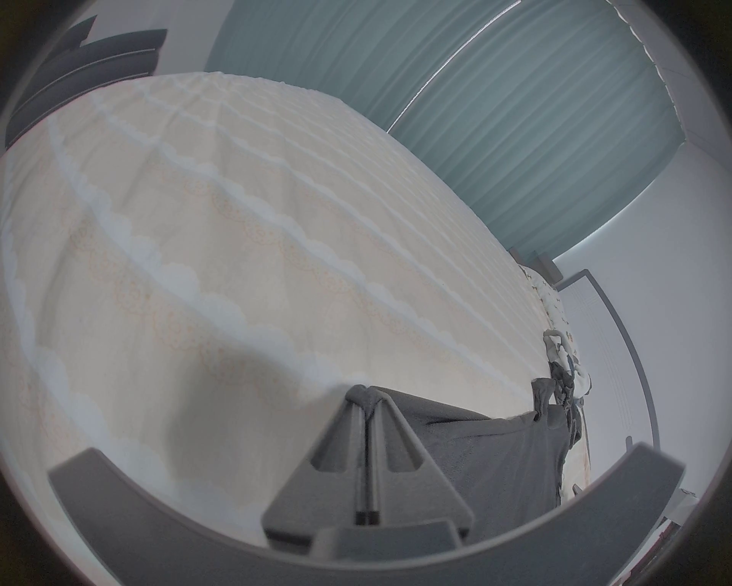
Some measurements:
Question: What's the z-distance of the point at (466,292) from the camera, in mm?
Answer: 272

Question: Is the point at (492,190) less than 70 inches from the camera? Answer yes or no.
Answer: yes

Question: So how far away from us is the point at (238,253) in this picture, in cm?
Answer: 10.3

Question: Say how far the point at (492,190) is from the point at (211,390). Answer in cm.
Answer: 163.7

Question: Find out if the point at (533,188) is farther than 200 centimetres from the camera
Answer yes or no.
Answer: no

